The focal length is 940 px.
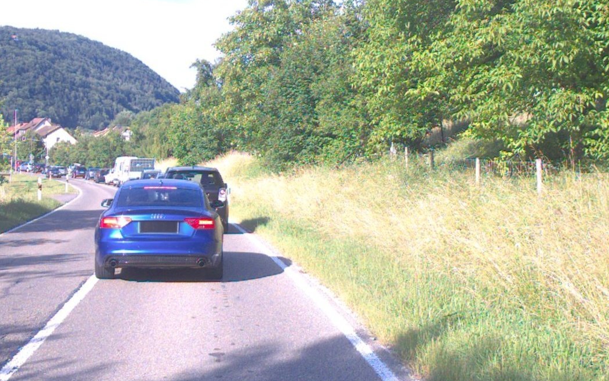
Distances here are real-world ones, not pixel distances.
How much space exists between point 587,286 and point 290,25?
45114 mm

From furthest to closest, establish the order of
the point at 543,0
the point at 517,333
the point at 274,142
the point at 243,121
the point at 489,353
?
the point at 243,121 > the point at 274,142 > the point at 543,0 > the point at 517,333 > the point at 489,353

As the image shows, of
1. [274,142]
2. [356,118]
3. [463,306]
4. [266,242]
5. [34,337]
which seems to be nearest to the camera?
[34,337]

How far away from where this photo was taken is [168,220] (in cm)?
1248

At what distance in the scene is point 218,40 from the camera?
5419cm

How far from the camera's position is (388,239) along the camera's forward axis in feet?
52.6

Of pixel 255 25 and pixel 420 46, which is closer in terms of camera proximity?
pixel 420 46

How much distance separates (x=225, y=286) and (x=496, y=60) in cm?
1005

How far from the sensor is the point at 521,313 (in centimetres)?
924

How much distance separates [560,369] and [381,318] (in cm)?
255

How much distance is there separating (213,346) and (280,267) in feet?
23.3

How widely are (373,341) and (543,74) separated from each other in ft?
38.4

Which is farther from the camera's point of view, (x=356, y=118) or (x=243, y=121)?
(x=243, y=121)

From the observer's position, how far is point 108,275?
13032 mm

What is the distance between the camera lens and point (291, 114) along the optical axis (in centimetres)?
4659

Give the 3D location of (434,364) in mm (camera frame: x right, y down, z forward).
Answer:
(1014, 1302, 7451)

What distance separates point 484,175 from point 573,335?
49.2 ft

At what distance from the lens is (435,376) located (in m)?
7.28

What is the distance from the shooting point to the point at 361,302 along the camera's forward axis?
431 inches

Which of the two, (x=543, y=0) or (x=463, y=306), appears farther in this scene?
(x=543, y=0)

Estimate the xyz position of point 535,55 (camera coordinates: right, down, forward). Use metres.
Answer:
(4.70, -2.62, 19.27)

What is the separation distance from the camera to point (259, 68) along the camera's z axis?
177 feet

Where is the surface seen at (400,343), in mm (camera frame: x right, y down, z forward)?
(866, 1311, 8551)
